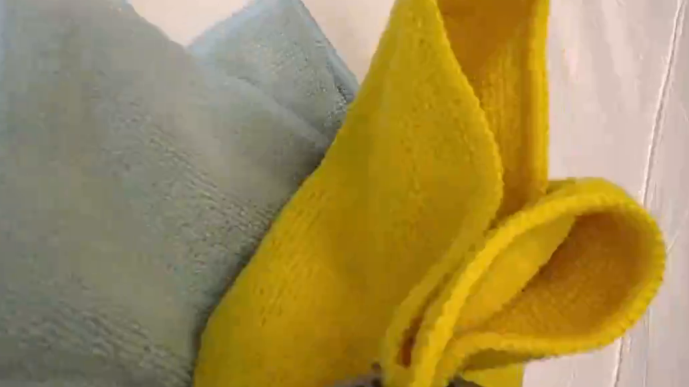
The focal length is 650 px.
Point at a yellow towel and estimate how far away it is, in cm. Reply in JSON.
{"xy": [398, 213], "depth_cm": 12.5}
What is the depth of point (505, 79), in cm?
14.6
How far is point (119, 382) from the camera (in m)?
0.128
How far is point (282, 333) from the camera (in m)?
0.132
